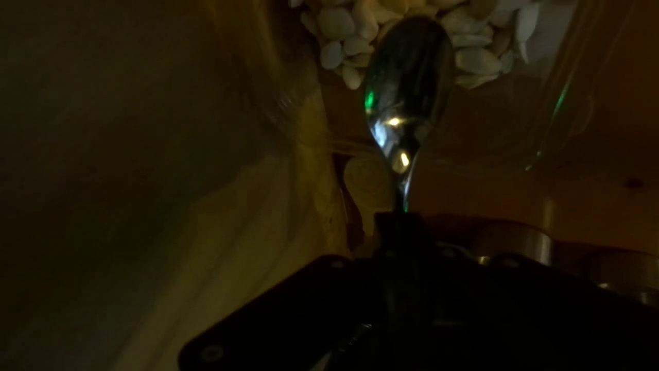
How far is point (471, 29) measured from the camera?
157 mm

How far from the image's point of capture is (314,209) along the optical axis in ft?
1.005

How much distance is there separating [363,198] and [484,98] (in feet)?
0.456

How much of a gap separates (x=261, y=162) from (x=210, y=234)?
0.170ft

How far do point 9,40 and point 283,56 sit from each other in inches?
4.94

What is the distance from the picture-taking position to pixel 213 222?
0.193 m

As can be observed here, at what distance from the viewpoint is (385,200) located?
1.046 feet

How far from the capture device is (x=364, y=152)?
287 mm

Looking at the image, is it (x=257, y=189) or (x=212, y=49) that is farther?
(x=257, y=189)

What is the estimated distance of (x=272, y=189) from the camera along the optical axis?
0.238 meters

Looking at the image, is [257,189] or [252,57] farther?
[257,189]

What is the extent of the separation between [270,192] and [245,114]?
5.8 cm

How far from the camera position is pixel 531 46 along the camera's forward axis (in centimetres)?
15.7

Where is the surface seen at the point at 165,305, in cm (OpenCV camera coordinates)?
(-7.7, 5.4, 17.4)

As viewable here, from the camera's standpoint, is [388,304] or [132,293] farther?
[132,293]

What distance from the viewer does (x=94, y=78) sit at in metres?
0.121

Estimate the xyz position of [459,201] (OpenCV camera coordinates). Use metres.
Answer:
(0.100, 0.010, 0.299)
